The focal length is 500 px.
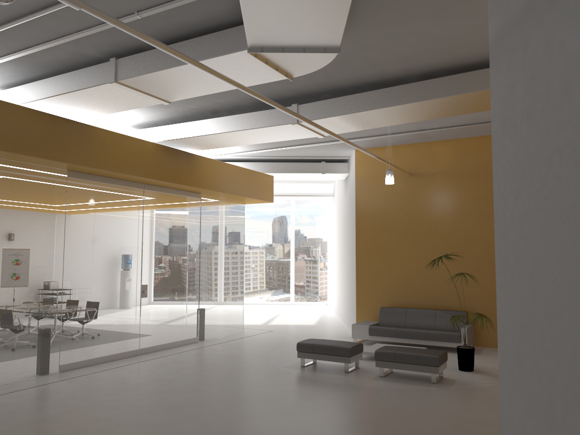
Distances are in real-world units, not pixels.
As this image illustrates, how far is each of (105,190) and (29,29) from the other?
3545 millimetres

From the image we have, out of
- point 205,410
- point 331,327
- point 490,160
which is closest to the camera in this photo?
point 205,410

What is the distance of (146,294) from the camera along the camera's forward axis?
384 inches

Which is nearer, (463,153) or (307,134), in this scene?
(307,134)

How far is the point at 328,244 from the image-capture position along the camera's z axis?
19679mm

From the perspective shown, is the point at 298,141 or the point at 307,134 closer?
the point at 307,134

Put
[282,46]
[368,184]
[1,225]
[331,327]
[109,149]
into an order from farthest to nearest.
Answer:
[331,327] > [368,184] > [109,149] > [1,225] > [282,46]

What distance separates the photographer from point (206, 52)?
5.76 meters

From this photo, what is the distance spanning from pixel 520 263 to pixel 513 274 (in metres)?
0.15

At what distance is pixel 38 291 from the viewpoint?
25.5ft

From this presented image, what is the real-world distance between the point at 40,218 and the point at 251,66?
4329mm

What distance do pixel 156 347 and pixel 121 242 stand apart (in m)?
2.25

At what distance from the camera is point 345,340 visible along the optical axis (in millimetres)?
11394

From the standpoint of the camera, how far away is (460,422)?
18.6ft

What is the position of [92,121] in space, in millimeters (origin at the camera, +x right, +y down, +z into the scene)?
(-3815, -1855, 9708)

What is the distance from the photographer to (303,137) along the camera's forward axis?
356 inches

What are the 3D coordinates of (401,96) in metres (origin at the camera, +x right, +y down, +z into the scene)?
(1.61, -1.75, 7.25)

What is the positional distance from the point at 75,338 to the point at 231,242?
4.64m

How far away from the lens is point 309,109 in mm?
7990

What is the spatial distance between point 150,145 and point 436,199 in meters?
6.25

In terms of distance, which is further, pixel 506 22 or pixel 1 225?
pixel 1 225

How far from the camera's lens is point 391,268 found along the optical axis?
11635 mm

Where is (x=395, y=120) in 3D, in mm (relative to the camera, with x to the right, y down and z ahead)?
(1694, -1549, 8054)
